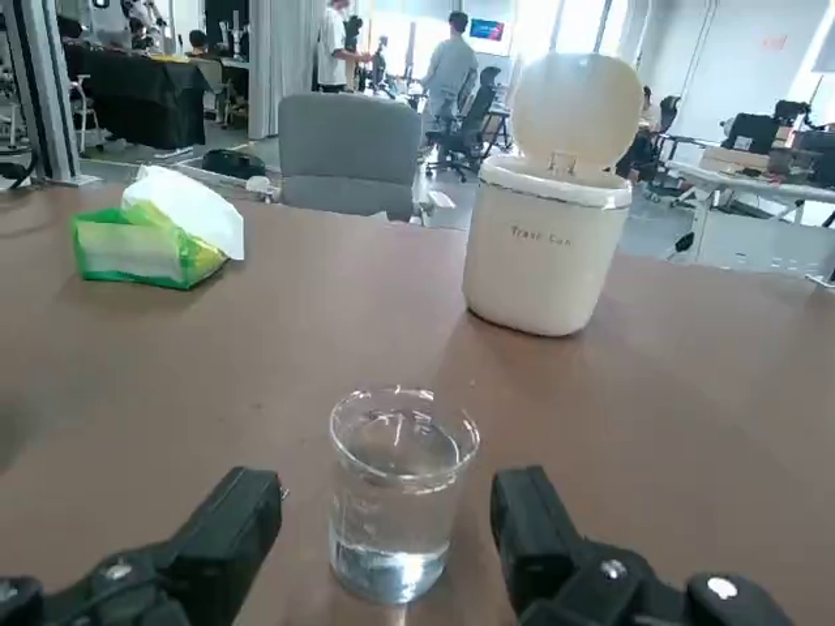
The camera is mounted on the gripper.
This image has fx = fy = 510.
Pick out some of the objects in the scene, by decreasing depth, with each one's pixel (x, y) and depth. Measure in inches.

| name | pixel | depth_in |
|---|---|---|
| gray office chair | [210, 69] | 219.0 |
| black office chair | [656, 172] | 214.0 |
| gray curtain | [283, 34] | 211.6 |
| black office chair | [646, 159] | 209.8 |
| wall-mounted screen | [483, 29] | 200.0 |
| black office chair | [461, 142] | 199.2 |
| black cloth-covered table | [137, 98] | 166.6 |
| cardboard box | [713, 158] | 92.1 |
| white desk | [780, 243] | 91.1 |
| gray office chair | [341, 153] | 62.3 |
| green tissue pack | [168, 230] | 16.7 |
| white trash can | [547, 224] | 15.8 |

